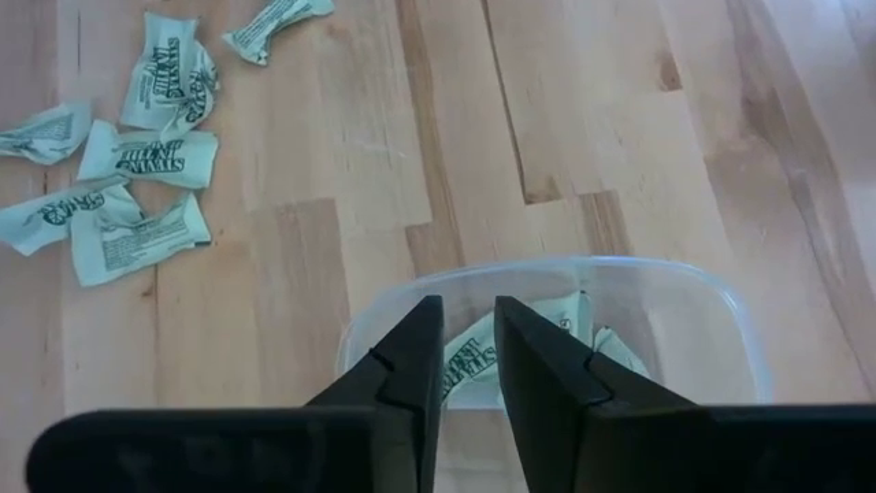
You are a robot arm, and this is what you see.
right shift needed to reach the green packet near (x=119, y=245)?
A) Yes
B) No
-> B
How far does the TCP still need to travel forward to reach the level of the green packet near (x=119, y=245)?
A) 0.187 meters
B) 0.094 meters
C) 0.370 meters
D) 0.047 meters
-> B
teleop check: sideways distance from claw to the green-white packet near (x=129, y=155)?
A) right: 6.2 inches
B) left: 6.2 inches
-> B
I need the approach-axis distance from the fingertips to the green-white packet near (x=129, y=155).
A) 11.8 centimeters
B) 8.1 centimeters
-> A
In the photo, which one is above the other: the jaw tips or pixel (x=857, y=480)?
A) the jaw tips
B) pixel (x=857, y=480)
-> A
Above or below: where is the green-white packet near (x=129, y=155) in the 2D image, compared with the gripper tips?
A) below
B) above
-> B
